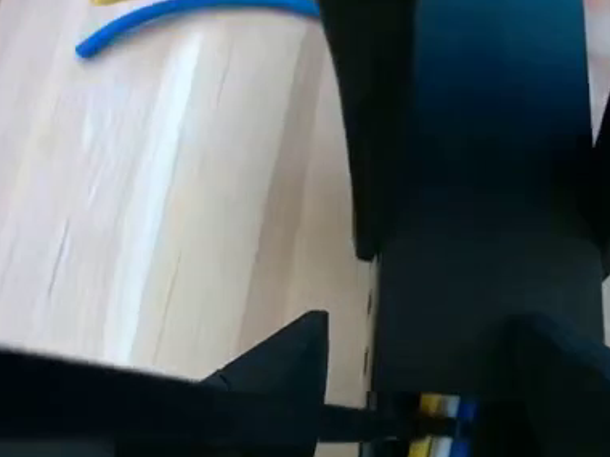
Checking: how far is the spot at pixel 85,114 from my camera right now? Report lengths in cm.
20 cm

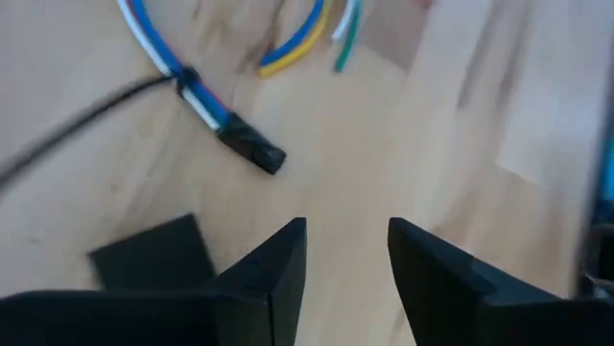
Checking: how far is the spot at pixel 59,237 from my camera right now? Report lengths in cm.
15 cm

